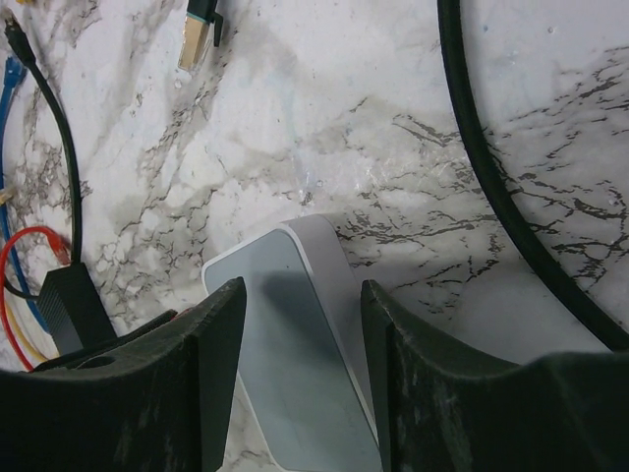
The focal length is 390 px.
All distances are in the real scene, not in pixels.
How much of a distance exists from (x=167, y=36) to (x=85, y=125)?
0.403ft

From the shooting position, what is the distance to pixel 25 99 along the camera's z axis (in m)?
0.342

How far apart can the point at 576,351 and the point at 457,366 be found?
6.7 centimetres

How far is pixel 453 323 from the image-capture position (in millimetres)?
134

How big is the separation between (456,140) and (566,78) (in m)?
0.032

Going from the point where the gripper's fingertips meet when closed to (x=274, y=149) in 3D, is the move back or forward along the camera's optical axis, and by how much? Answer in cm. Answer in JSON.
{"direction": "forward", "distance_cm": 2.0}

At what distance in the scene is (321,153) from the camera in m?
0.154

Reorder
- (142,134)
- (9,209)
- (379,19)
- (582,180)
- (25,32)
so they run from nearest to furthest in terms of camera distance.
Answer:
(582,180) < (379,19) < (142,134) < (25,32) < (9,209)

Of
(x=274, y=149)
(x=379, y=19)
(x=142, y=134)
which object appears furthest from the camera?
(x=142, y=134)

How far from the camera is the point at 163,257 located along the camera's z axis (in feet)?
0.806

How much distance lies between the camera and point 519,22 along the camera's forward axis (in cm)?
10.4

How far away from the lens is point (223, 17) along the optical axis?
173mm

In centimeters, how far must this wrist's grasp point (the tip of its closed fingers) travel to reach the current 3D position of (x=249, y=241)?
3.2

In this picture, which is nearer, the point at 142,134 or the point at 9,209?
the point at 142,134

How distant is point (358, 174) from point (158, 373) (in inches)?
3.95

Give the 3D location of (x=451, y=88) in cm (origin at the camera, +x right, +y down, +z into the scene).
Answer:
(4.0, -4.5, 11.4)

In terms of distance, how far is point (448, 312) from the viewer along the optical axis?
134mm

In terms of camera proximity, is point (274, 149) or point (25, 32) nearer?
point (274, 149)

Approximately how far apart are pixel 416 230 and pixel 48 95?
0.306m

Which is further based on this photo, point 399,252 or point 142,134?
point 142,134

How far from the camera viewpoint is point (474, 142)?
0.113m

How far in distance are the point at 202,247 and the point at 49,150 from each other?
219 millimetres

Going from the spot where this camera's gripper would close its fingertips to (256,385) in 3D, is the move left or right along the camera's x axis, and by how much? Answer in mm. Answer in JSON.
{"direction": "left", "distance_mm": 22}

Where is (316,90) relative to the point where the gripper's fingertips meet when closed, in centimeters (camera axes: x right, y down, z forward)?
(0.6, -7.7, 0.1)

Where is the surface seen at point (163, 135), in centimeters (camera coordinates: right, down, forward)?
(-8.8, -5.9, 21.9)

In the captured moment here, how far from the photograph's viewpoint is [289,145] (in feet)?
0.536

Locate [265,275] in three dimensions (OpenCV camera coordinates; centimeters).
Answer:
(-2.1, 1.5, 15.7)
